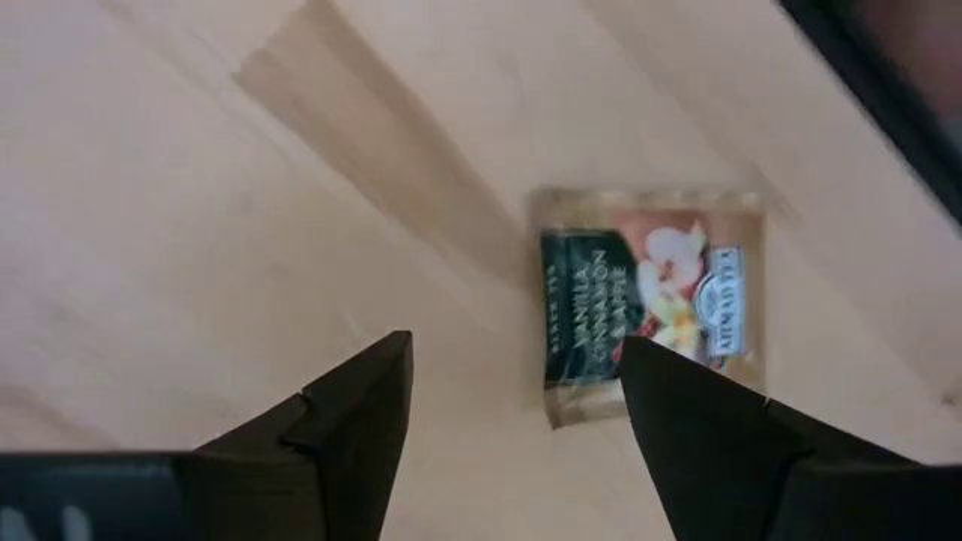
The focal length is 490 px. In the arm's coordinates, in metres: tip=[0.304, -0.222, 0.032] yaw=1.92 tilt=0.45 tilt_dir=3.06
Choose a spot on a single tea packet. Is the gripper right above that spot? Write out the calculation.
Single tea packet: at (647, 301)
Going straight down, the gripper lands at: (497, 346)
Offset right in the image: about 0.043 m
Offset up in the image: about 0.013 m
Image right, in the arm's axes = (cos(yaw), sin(yaw)) = (cos(1.92), sin(1.92)) = (-0.342, 0.940)
Image up, in the arm's axes = (-sin(yaw), cos(yaw)) = (-0.940, -0.342)
Move = offset right * image right + offset up * image up = 0.043 * (-0.342, 0.940) + 0.013 * (-0.940, -0.342) = (-0.027, 0.036) m
New position = tip + move = (0.304, -0.222) + (-0.027, 0.036) = (0.277, -0.186) m
Distance to move = sqrt((-0.027)^2 + 0.036^2) = 0.045 m
Lined up (within 0.02 m)? 0.045 >= 0.02, so no
